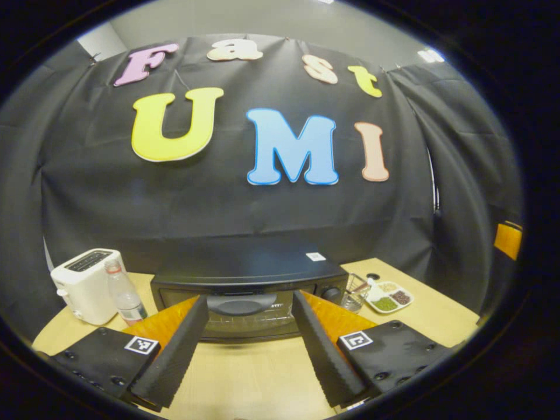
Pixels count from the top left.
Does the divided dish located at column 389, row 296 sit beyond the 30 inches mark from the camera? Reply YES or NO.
NO
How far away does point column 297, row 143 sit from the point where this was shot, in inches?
25.2 inches
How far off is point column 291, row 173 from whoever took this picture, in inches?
25.6 inches
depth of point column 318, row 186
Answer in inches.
27.0 inches
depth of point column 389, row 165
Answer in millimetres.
820 millimetres
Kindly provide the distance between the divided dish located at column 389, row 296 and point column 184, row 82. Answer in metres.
1.032 metres
